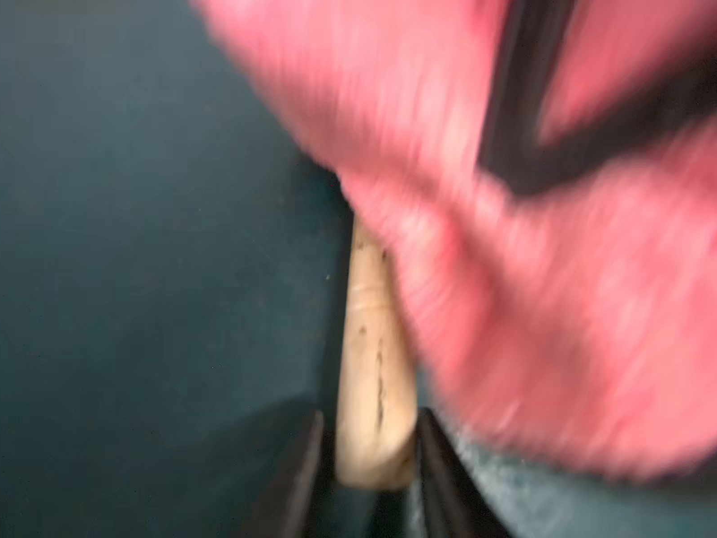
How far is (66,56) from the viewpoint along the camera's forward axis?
0.133m

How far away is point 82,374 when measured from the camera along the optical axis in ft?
0.310

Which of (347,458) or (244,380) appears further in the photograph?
(244,380)

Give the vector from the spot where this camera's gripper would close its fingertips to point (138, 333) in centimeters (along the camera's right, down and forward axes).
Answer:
(-7.5, -2.9, 0.4)

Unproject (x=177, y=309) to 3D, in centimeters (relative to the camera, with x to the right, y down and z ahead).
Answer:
(-6.1, 1.3, 10.4)

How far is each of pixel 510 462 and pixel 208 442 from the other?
0.097 m

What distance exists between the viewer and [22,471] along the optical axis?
0.085 meters

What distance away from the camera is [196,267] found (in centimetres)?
11.0

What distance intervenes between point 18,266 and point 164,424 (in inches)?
2.74

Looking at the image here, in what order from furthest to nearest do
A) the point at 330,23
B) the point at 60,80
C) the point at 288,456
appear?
1. the point at 60,80
2. the point at 288,456
3. the point at 330,23

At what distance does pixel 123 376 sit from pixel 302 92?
0.311 ft

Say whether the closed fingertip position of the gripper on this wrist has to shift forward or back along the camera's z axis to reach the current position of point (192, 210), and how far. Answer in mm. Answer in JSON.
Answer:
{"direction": "forward", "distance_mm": 21}

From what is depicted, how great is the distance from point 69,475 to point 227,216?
0.274 feet

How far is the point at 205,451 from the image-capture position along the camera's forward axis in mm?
92

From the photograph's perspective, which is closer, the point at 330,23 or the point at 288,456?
the point at 330,23

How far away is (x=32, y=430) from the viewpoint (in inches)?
3.48

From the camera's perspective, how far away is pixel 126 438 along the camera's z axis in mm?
90

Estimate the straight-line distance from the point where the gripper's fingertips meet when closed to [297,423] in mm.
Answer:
23

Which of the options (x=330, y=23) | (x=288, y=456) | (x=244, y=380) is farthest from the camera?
(x=244, y=380)

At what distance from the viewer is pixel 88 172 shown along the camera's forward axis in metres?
0.117

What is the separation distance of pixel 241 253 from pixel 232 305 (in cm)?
1.8

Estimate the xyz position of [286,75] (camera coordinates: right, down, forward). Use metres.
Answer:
(-0.014, -0.036, 0.060)

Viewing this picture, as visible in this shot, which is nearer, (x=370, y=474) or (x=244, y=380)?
(x=370, y=474)

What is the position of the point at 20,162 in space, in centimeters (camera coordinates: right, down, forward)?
(-12.4, -3.7, 11.4)

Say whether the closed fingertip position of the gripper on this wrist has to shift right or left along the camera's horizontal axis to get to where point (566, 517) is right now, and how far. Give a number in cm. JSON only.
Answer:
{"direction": "right", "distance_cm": 6.5}

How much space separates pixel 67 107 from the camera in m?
0.125
